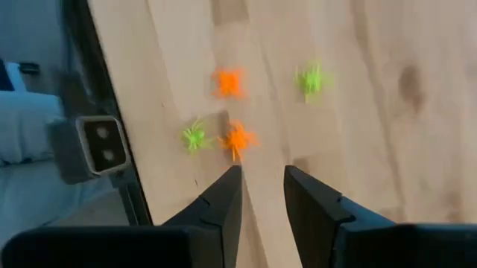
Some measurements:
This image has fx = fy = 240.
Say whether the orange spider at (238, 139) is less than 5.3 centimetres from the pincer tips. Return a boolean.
False

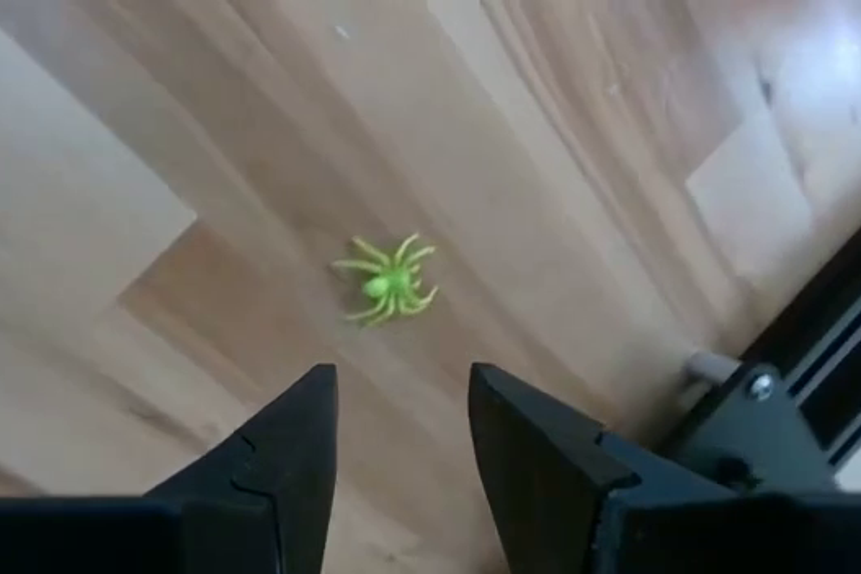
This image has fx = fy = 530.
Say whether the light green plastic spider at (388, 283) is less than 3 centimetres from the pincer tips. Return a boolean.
False

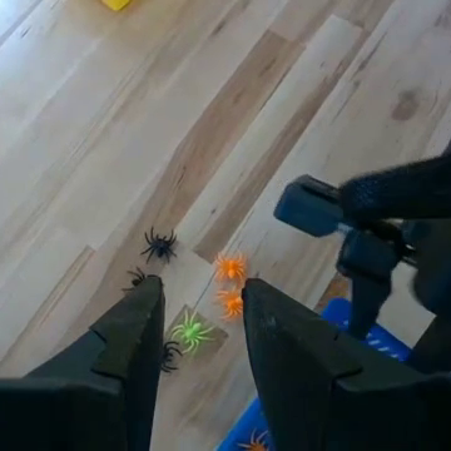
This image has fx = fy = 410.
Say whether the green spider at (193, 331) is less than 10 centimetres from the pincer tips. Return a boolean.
False

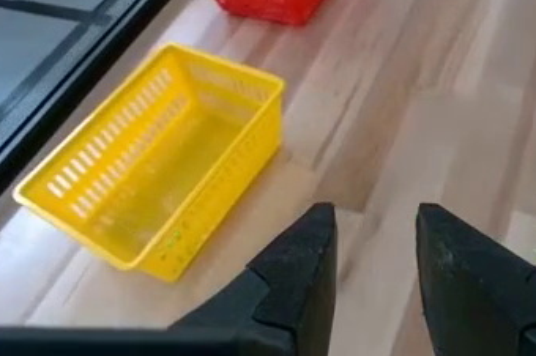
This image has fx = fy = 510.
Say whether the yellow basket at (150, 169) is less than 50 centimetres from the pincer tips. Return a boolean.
True

